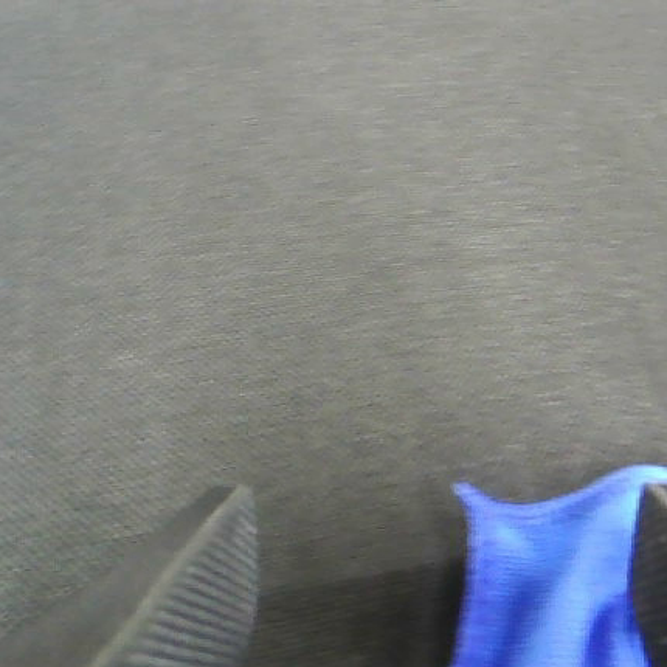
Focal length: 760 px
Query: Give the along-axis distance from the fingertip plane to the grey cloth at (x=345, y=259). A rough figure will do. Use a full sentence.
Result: The forward distance from the fingertips along the gripper's axis to the grey cloth at (x=345, y=259) is 0.13 m.
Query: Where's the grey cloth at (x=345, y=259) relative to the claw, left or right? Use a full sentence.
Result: Aligning the TCP with the grey cloth at (x=345, y=259) requires a shift to the left.
